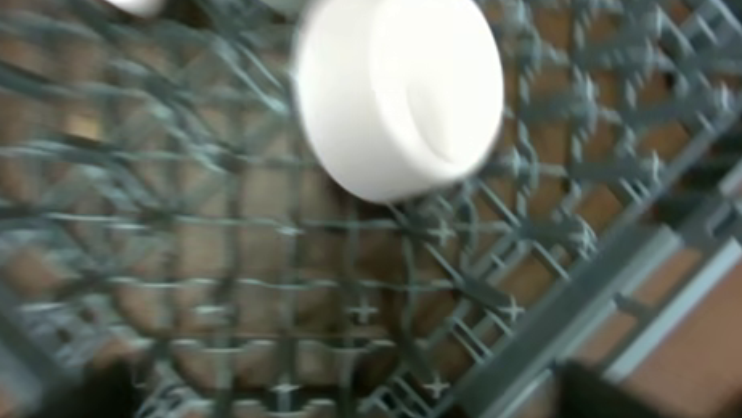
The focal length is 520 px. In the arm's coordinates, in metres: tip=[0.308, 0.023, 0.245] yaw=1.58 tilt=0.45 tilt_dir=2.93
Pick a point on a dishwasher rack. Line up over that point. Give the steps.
Dishwasher rack: at (110, 204)
Going straight down, the gripper lands at: (307, 251)
Gap right in the image: about -0.121 m
Gap up in the image: about 0.029 m
Image right, in the arm's axes = (cos(yaw), sin(yaw)) = (cos(1.58), sin(1.58)) = (-0.009, 1.000)
Image up, in the arm's axes = (-sin(yaw), cos(yaw)) = (-1.000, -0.009)
Move = gap right * image right + gap up * image up = -0.121 * (-0.009, 1.000) + 0.029 * (-1.000, -0.009) = (-0.028, -0.121) m
New position = tip + move = (0.308, 0.023) + (-0.028, -0.121) = (0.280, -0.098) m
Length of the move = sqrt((-0.028)^2 + (-0.121)^2) = 0.124 m
Already lined up (within 0.02 m)? 0.124 >= 0.02, so no
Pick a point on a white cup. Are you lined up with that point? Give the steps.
White cup: at (399, 71)
Going straight down, the gripper lands at: (307, 251)
Gap right in the image: about 0.037 m
Gap up in the image: about 0.092 m
Image right, in the arm's axes = (cos(yaw), sin(yaw)) = (cos(1.58), sin(1.58)) = (-0.009, 1.000)
Image up, in the arm's axes = (-sin(yaw), cos(yaw)) = (-1.000, -0.009)
Move = gap right * image right + gap up * image up = 0.037 * (-0.009, 1.000) + 0.092 * (-1.000, -0.009) = (-0.092, 0.036) m
New position = tip + move = (0.308, 0.023) + (-0.092, 0.036) = (0.216, 0.059) m
Length of the move = sqrt((-0.092)^2 + 0.036^2) = 0.099 m
Lined up (within 0.02 m)? 0.099 >= 0.02, so no
